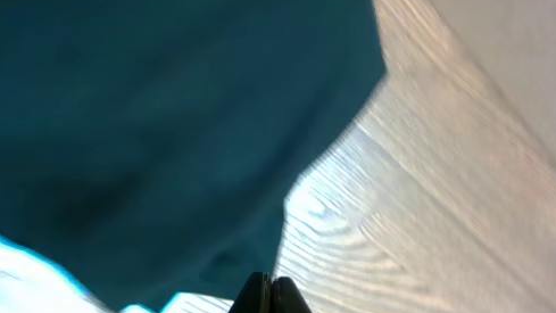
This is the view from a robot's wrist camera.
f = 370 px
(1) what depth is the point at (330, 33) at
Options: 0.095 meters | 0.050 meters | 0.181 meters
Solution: 0.181 meters
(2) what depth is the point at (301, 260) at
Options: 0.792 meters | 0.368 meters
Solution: 0.368 meters
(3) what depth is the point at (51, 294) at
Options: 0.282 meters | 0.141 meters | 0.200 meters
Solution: 0.282 meters
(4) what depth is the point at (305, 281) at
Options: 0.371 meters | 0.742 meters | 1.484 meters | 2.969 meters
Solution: 0.371 meters
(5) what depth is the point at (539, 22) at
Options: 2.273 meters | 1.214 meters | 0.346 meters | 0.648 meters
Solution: 0.346 meters
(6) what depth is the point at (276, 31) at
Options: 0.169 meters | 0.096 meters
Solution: 0.169 meters
